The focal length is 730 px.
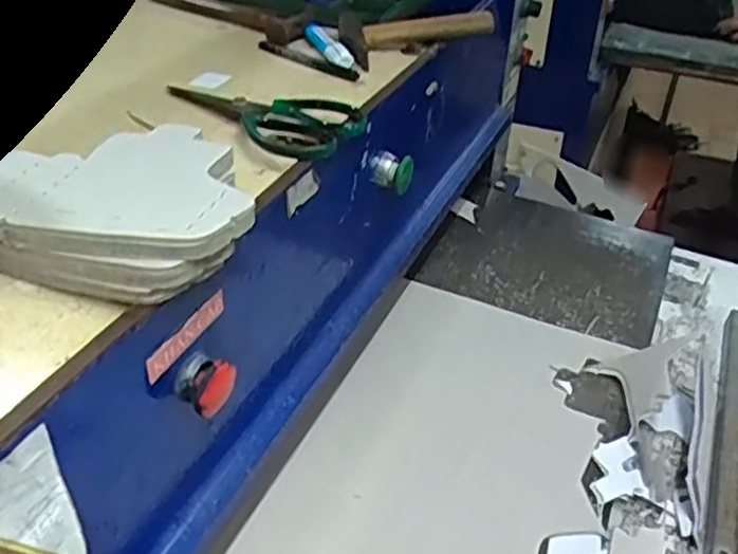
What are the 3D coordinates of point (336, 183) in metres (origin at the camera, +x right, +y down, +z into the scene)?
(-0.027, -0.079, 0.622)

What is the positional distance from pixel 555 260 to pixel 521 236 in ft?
0.22

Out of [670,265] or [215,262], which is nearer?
[215,262]

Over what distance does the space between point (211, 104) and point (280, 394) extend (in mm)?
264

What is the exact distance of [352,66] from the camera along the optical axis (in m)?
0.72

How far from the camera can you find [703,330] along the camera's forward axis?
0.99m

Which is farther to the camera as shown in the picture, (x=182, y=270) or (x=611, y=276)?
(x=611, y=276)

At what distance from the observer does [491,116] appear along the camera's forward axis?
1069 mm

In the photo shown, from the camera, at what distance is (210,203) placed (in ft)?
1.46

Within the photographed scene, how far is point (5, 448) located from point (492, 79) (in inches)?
34.43

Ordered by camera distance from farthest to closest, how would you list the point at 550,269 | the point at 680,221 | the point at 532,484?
1. the point at 680,221
2. the point at 550,269
3. the point at 532,484

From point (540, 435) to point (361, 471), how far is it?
19.9 cm

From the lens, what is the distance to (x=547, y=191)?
1.78m

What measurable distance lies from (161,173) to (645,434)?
601 mm

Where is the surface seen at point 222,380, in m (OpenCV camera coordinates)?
(-0.095, 0.067, 0.476)

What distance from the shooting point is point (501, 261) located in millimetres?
1028

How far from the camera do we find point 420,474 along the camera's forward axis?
0.79 metres

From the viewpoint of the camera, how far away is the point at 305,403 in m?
0.65

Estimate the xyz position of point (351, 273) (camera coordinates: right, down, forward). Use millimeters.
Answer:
(-17, -4, 732)

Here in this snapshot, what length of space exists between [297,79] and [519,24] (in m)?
0.47

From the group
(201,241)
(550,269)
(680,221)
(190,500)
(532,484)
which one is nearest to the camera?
(201,241)

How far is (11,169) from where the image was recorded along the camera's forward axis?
48.5cm
